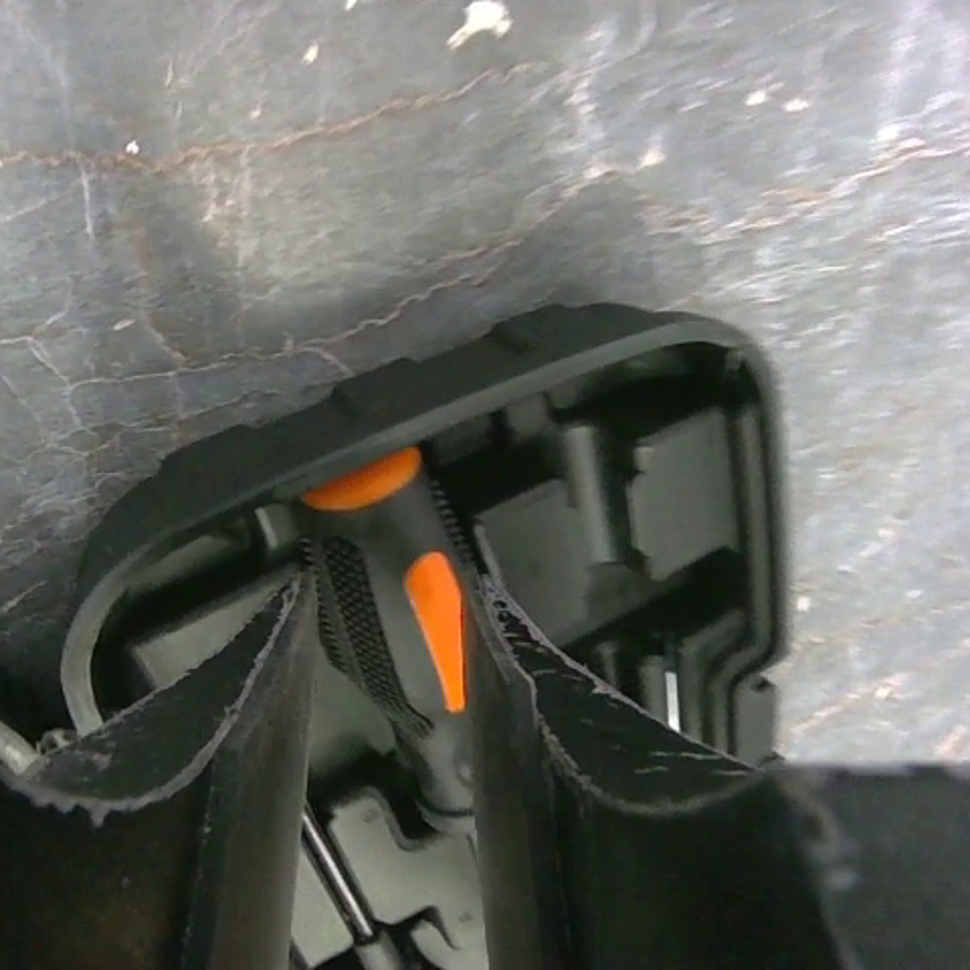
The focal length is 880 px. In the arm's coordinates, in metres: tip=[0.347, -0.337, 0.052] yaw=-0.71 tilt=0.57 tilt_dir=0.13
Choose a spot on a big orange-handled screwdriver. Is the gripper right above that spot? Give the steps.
Big orange-handled screwdriver: at (382, 544)
Spot straight below the gripper: (370, 572)
Offset right in the picture: about 0.003 m
Offset up in the picture: about 0.005 m
Picture right, in the arm's axes = (cos(yaw), sin(yaw)) = (cos(-0.71), sin(-0.71)) = (0.758, -0.652)
Picture up, in the arm's axes = (-sin(yaw), cos(yaw)) = (0.652, 0.758)
Move = offset right * picture right + offset up * picture up = 0.003 * (0.758, -0.652) + 0.005 * (0.652, 0.758) = (0.006, 0.002) m
Target = tip + move = (0.347, -0.337) + (0.006, 0.002) = (0.353, -0.335) m
Distance to move = sqrt(0.006^2 + 0.002^2) = 0.006 m
Lined up (within 0.02 m)? 0.006 < 0.02, so yes
